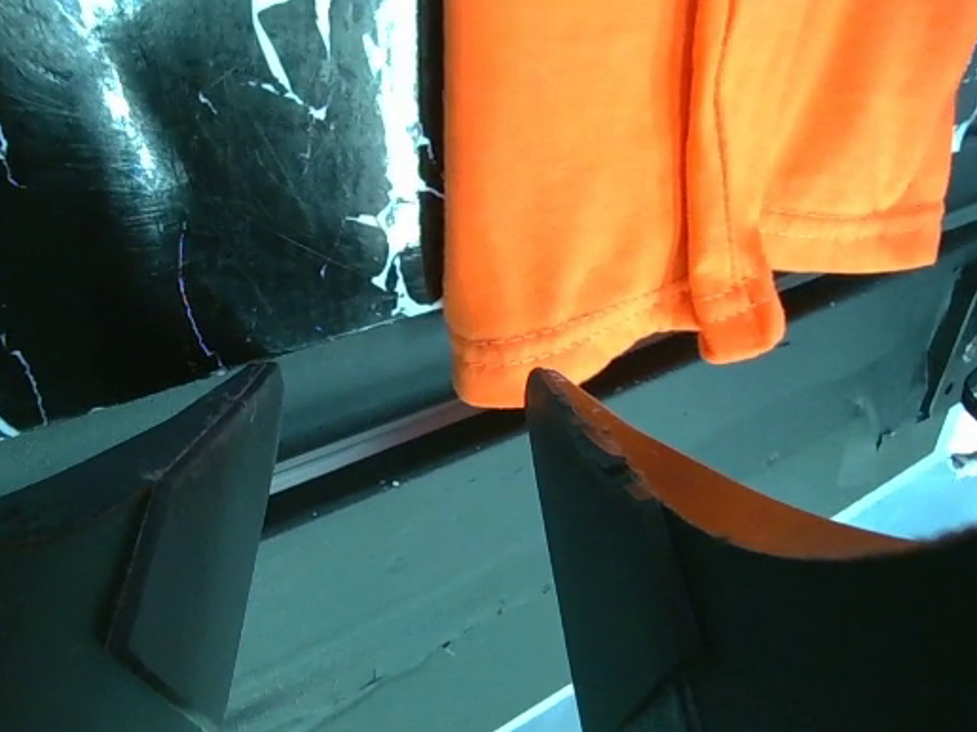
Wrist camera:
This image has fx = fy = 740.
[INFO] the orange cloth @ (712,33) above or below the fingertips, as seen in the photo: above
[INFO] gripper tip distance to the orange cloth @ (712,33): 10 centimetres
